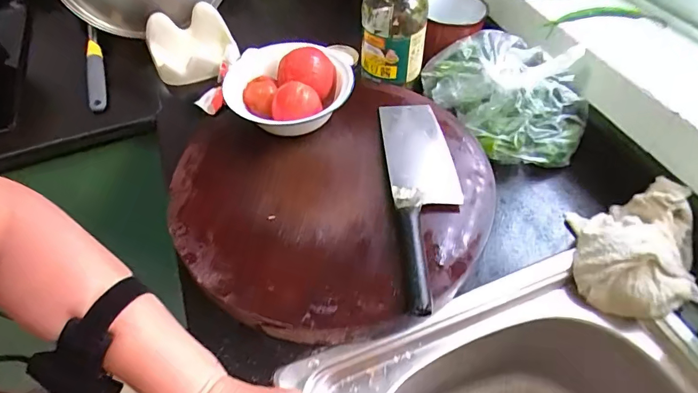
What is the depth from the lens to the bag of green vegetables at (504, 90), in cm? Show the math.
Opposite edges: (430, 98), (585, 99)
Actual size across the line of sight ≈ 19.9 cm
Size in pixels = √((585 - 430)² + (99 - 98)²) = 155 px
Focal length ≈ 420 px
Depth = focal length × actual size / size in pixels = 420 × 19.9 / 155 = 53.9 cm
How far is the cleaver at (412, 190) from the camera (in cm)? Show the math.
Opposite edges: (396, 105), (430, 314)
Actual size across the line of sight ≈ 23.1 cm
Size in pixels = √((430 - 396)² + (314 - 105)²) = 212 px
Depth = focal length × actual size / size in pixels = 420 × 23.1 / 212 = 45.8 cm
